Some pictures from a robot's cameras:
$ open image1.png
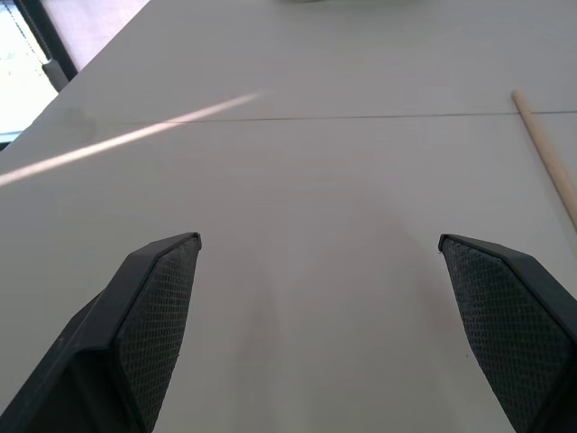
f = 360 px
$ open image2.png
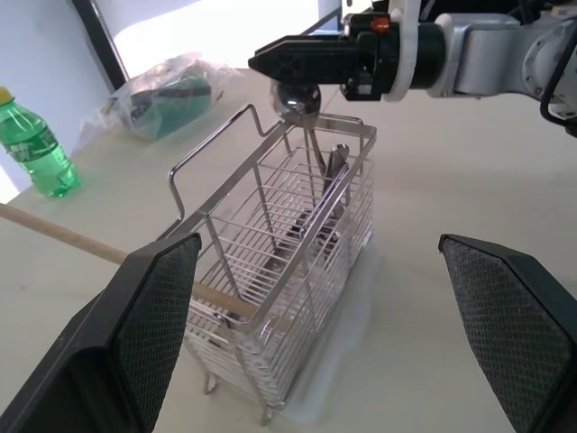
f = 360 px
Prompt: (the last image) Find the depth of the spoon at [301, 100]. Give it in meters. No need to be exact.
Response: Estimated at 0.25m.

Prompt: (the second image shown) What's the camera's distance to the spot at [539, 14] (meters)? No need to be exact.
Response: 0.24m or so.

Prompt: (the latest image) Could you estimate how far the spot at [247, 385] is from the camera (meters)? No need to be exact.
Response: 0.26m, roughly.

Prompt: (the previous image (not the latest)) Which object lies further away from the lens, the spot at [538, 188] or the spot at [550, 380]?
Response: I think the spot at [538, 188].

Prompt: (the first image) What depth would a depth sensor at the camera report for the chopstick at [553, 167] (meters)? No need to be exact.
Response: 0.22m, roughly.

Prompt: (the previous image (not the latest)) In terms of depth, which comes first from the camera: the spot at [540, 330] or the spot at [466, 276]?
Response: Looks like the spot at [540, 330].

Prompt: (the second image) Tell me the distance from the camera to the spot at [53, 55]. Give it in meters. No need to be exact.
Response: I'd say 0.76m.

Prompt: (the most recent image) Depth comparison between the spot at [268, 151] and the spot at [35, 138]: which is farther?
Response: It would be the spot at [35, 138].

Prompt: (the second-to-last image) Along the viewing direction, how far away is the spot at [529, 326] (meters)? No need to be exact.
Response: It's 0.07m away.

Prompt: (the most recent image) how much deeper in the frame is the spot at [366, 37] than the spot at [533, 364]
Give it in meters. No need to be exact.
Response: It's 0.16m deeper.

